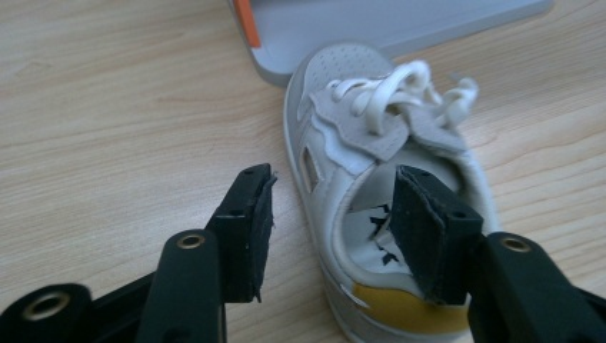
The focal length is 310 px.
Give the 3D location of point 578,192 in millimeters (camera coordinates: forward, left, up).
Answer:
(171, -153, -11)

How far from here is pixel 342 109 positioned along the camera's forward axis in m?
0.12

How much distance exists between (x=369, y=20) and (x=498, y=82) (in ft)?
0.32

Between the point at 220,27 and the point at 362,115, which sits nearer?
the point at 362,115

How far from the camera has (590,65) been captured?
0.701 ft

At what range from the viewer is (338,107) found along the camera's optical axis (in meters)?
0.12

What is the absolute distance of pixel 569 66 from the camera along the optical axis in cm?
21.3

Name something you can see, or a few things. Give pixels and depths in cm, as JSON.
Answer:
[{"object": "grey two-tier stand", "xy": [400, 22], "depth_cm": 22.1}]

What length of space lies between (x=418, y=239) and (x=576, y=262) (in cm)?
13.0

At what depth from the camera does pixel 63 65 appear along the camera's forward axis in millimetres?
214

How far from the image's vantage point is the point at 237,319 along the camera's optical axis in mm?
143

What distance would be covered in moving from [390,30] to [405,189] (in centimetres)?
16.6

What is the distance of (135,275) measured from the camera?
151mm

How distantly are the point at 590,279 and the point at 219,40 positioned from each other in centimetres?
26.1

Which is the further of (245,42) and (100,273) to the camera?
(245,42)

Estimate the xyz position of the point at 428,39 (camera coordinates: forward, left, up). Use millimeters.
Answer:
(217, -88, 93)

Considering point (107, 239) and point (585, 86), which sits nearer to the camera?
point (107, 239)

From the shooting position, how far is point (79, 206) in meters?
0.17
